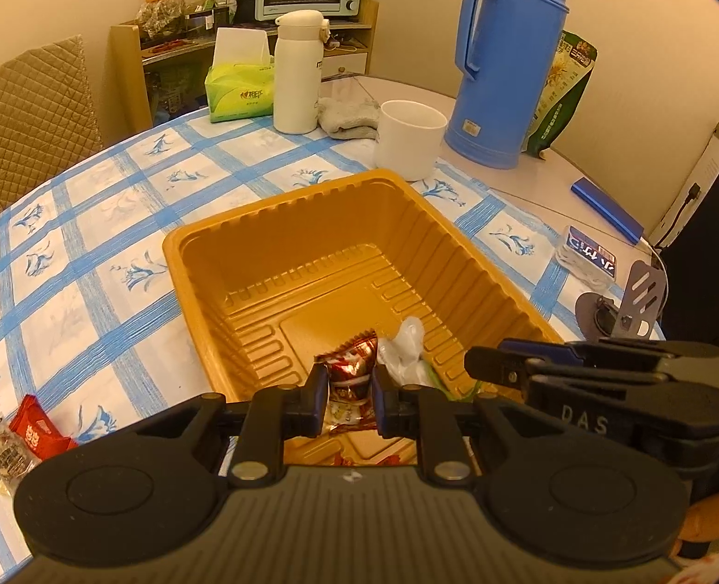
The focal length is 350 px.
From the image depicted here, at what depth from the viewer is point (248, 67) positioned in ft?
1.451

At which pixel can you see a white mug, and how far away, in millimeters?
(409, 138), 367 millimeters

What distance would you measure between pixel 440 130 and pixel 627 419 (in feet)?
1.194

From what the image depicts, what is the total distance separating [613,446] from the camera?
0.057 metres

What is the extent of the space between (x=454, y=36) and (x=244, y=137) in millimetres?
914

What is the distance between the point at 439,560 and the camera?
39 millimetres

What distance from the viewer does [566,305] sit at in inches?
12.96

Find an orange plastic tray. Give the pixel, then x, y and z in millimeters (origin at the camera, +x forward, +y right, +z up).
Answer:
(268, 235), at (274, -75, 46)

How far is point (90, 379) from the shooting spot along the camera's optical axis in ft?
0.698

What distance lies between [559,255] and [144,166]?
1.827 feet

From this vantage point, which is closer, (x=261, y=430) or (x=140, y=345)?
(x=261, y=430)

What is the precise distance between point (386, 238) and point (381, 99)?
0.429 metres

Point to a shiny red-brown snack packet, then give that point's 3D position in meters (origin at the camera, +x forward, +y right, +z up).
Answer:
(349, 379), at (0.147, -0.004, -0.038)

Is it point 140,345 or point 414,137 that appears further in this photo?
point 414,137

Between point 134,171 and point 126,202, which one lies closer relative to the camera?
point 126,202

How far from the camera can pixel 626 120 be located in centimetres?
65.7

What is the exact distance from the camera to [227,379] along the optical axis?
174 mm

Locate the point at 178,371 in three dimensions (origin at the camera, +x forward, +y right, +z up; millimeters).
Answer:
(235, -139, -61)

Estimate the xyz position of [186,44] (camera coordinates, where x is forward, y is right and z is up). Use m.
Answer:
(0.698, -0.486, 0.702)

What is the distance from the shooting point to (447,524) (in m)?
0.046
